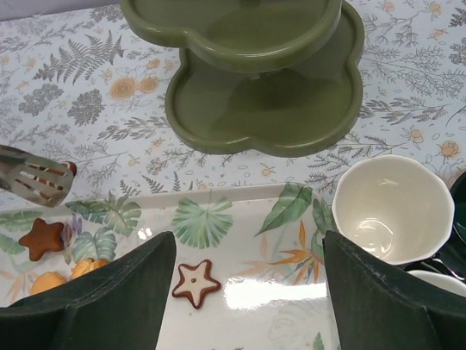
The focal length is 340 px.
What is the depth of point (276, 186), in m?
0.371
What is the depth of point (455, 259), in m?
0.270
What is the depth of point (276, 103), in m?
0.424
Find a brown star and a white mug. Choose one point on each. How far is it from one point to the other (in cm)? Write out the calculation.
Brown star: pixel (43, 239), depth ≈ 39.2 cm
White mug: pixel (392, 205), depth ≈ 27.2 cm
Gap in the image plane ≈ 36.0 cm
Depth gap = 39.2 - 27.2 = 12.0 cm
Distance = √(gap in the image plane² + depth gap²) = √(36.0² + 12.0²) = 37.9 cm
